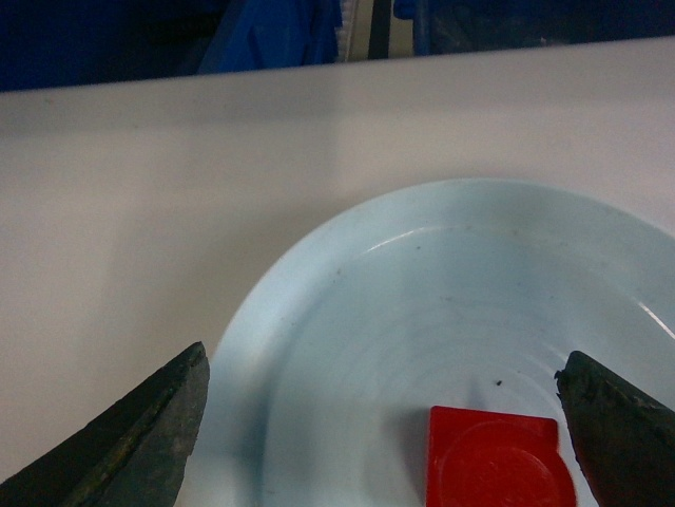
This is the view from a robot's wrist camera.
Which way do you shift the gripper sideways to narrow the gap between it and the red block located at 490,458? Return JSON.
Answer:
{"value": "right"}
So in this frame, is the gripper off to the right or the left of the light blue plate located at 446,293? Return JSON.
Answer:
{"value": "left"}
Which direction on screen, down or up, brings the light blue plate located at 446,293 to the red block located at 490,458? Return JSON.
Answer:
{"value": "down"}
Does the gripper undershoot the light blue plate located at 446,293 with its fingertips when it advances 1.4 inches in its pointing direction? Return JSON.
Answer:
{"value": true}
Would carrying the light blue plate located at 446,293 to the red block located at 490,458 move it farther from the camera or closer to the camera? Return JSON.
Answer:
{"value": "closer"}
